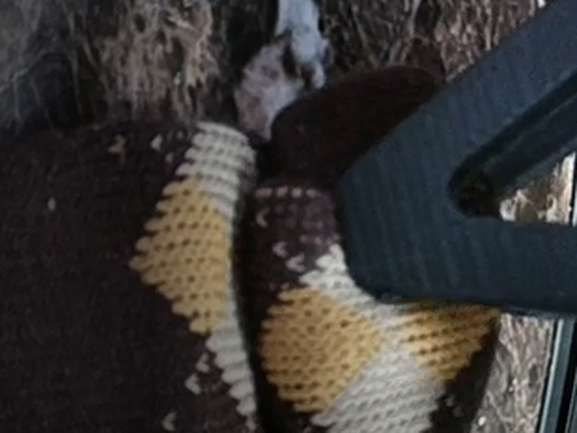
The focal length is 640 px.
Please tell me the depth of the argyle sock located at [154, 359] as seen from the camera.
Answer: Approx. 2.7 inches.
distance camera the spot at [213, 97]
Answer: Approx. 3.4 inches.
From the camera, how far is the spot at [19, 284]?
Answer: Approx. 2.6 inches.
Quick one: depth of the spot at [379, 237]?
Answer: Approx. 3.0 inches.
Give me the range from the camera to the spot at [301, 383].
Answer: Approx. 3.0 inches.
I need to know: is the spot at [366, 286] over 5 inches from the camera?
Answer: No.
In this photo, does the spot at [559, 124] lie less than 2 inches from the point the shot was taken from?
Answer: No.
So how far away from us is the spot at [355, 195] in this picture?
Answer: Approx. 3.1 inches.
